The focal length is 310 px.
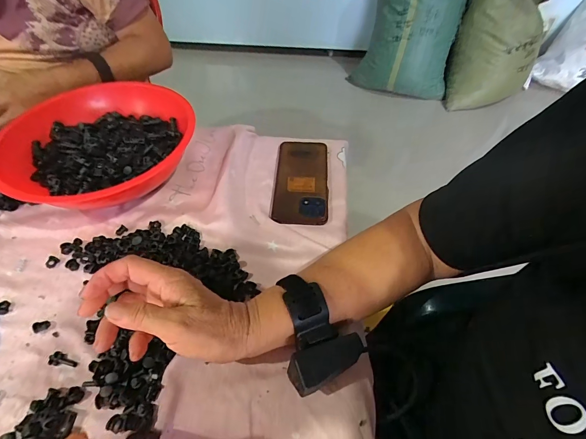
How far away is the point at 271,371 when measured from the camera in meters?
0.306

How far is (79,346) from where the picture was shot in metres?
0.321

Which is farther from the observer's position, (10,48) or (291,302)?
(10,48)

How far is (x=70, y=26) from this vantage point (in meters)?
0.579

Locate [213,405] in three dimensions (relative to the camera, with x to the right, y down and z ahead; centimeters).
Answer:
(-7.4, 17.2, 28.9)

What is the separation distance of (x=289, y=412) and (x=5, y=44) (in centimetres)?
78.2

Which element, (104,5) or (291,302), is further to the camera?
(104,5)

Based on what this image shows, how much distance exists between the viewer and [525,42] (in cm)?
121.7

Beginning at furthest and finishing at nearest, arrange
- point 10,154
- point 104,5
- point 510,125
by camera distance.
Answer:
point 510,125, point 104,5, point 10,154

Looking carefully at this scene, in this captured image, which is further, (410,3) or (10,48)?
(410,3)

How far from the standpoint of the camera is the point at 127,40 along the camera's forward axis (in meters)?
0.644

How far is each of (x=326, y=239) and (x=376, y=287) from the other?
0.106 metres

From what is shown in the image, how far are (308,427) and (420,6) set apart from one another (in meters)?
1.474

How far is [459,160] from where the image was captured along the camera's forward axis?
1.760 meters

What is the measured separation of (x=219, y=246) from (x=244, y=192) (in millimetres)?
94

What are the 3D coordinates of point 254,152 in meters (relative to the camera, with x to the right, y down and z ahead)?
(-0.061, -0.106, 0.494)

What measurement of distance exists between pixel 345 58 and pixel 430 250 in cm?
177.6

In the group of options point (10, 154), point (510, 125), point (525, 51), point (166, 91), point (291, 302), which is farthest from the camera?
point (510, 125)

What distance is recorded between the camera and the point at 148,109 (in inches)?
19.30

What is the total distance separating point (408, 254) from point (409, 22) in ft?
4.480

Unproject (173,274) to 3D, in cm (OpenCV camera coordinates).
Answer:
(-10.0, 4.6, 26.2)

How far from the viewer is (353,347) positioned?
297 mm

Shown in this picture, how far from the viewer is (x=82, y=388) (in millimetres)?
296
